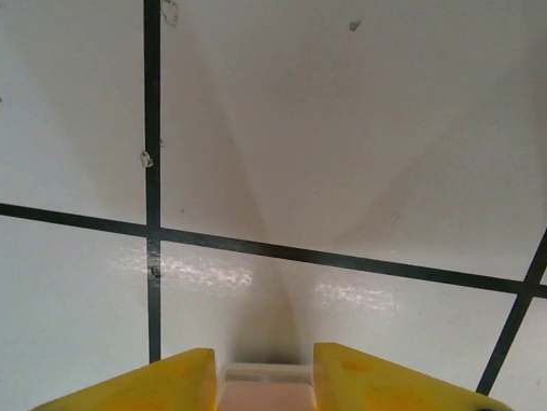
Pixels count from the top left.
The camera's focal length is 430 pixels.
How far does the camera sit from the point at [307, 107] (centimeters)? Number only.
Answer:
9.8
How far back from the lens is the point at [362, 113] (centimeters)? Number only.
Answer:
9.8
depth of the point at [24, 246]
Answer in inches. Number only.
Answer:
4.8
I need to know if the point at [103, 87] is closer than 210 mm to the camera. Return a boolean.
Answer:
true
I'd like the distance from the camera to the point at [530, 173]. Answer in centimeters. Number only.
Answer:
10.0
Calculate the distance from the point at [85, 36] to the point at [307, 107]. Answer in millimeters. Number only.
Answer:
54
